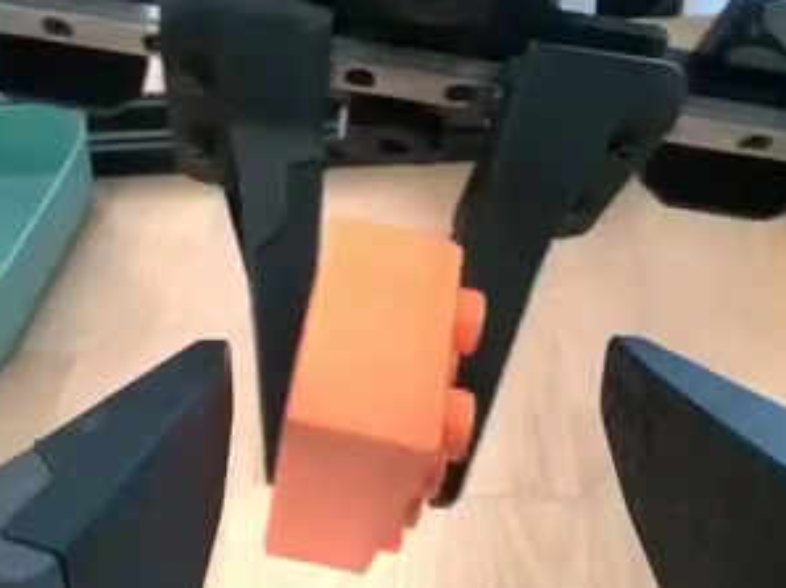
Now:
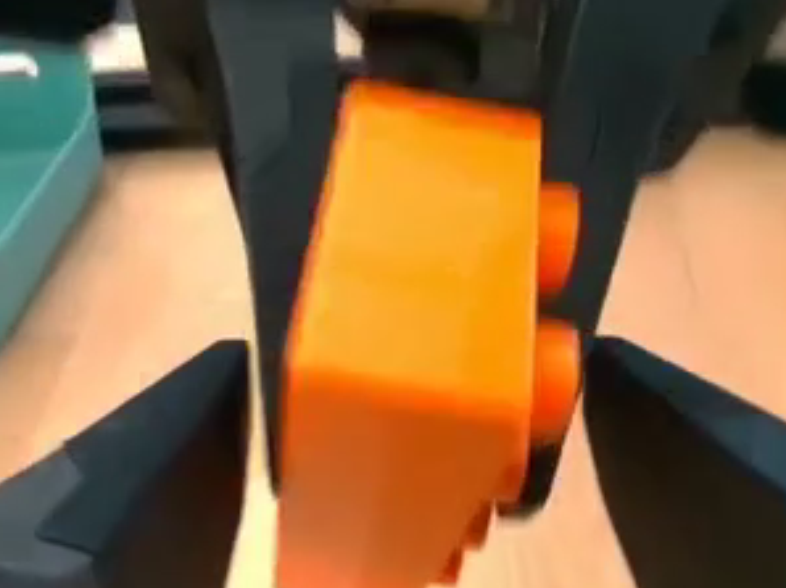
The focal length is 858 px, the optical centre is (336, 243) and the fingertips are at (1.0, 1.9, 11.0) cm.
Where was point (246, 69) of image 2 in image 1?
[255, 172]
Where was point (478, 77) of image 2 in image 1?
[439, 149]
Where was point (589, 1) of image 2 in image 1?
[515, 118]
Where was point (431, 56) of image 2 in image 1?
[401, 134]
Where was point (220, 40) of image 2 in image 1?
[237, 148]
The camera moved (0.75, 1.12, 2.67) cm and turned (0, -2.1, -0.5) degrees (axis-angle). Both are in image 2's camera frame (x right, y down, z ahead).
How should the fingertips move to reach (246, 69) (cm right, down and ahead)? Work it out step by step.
In image 1: (255, 172)
Lens distortion: small
Corrected for the turn = (255, 172) rotated by (0, 2.1, 0.5) degrees = (287, 172)
Disparity in y = 172 - 69 = 103 px
Pixels from centre = 172 - 243 = -71 px
Depth = (focal length * move down - pixels from centre * move ahead) / disparity = (858 * 1.12 - (-71) * 2.67) / 103 = (960.96 - (-189.57)) / 103 = 1150.53 / 103 = 11.2 cm
Right of the camera = (x - centre x) * depth / focal length = (246 - 336) * 11.2 / 858 = -1.2 cm
Down from the camera = (y - centre y) * depth / focal length = (69 - 243) * 11.2 / 858 = -2.3 cm
Offset = (right, down, depth) - fingertips = (-1.2, -2.3, 11.2) - (1.0, 1.9, 11.0) = (-2.2, -4.2, 0.2) cm
Between the fingers? no
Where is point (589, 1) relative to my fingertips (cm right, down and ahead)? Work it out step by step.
In image 1: (515, 118)
Lens distortion: small
Corrected for the turn = (515, 118) rotated by (0, 2.1, 0.5) degrees = (549, 119)
Disparity in y = 119 - 1 = 118 px
Pixels from centre = 119 - 243 = -124 px
Depth = (focal length * move down - pixels from centre * move ahead) / disparity = (858 * 1.12 - (-124) * 2.67) / 118 = (960.96 - (-331.08)) / 118 = 1292.04 / 118 = 10.9 cm
Right of the camera = (x - centre x) * depth / focal length = (589 - 336) * 10.9 / 858 = 3.2 cm
Down from the camera = (y - centre y) * depth / focal length = (1 - 243) * 10.9 / 858 = -3.1 cm
Offset = (right, down, depth) - fingertips = (3.2, -3.1, 10.9) - (1.0, 1.9, 11.0) = (2.2, -5.0, -0.1) cm
Between the fingers? no
